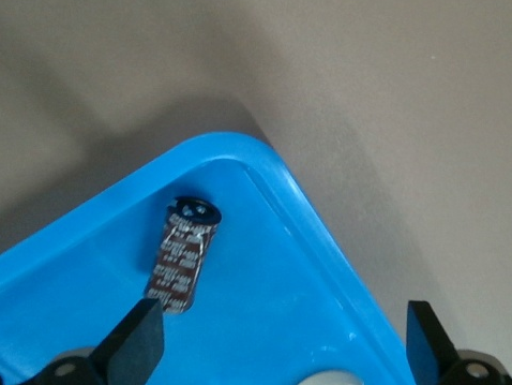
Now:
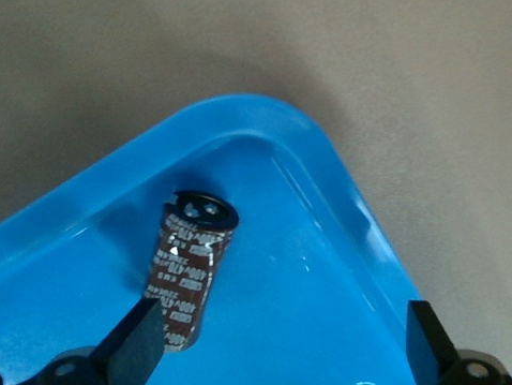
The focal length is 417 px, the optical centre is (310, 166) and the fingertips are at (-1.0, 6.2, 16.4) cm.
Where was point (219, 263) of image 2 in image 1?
[207, 248]
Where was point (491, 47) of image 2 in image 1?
[403, 91]
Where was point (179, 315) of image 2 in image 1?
[178, 287]
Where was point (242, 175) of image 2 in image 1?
[224, 184]
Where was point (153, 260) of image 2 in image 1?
[160, 246]
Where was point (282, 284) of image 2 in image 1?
[256, 265]
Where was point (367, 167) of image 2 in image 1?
[316, 177]
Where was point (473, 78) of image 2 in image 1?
[392, 112]
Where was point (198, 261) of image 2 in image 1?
[193, 246]
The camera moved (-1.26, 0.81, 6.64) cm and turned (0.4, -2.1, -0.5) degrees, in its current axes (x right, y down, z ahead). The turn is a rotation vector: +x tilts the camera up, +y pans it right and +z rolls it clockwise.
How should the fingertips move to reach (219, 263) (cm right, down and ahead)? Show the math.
Match in image 1: (207, 248)
Lens distortion: small
Corrected for the turn = (207, 248) rotated by (-0.4, 2.1, 0.5) degrees = (222, 250)
Shift in y = 250 − 263 = -13 px
Pixels from centre = 250 − 166 = 84 px
Depth = (focal length × move down − pixels from centre × move ahead) ÷ shift = (417 × 0.81 − 84 × 6.64) ÷ (-13) = (337.77 − 557.76) ÷ (-13) = -219.99 ÷ (-13) = 16.9 cm
Right of the camera = (x − centre x) × depth ÷ focal length = (219 − 310) × 16.9 ÷ 417 = -3.7 cm
Down from the camera = (y − centre y) × depth ÷ focal length = (263 − 166) × 16.9 ÷ 417 = 3.9 cm
Offset = (right, down, depth) − fingertips = (-3.7, 3.9, 16.9) − (-1.0, 6.2, 16.4) = (-2.7, -2.3, 0.5) cm
Is that point where the fingertips would close? no
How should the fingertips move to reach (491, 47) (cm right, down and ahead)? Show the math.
Match in image 1: (403, 91)
Lens distortion: small
Corrected for the turn = (403, 91) rotated by (-0.4, 2.1, 0.5) degrees = (420, 94)
Shift in x = 420 − 491 = -71 px
Pixels from centre = 420 − 310 = 110 px
Depth = (focal length × move right − pixels from centre × move ahead) ÷ shift = (417 × (-1.26) − 110 × 6.64) ÷ (-71) = (-525.42 − 730.4) ÷ (-71) = -1255.82 ÷ (-71) = 17.7 cm
Right of the camera = (x − centre x) × depth ÷ focal length = (491 − 310) × 17.7 ÷ 417 = 7.7 cm
Down from the camera = (y − centre y) × depth ÷ focal length = (47 − 166) × 17.7 ÷ 417 = -5.1 cm
Offset = (right, down, depth) − fingertips = (7.7, -5.1, 17.7) − (-1.0, 6.2, 16.4) = (8.7, -11.3, 1.3) cm
Is that point where the fingertips would close? no
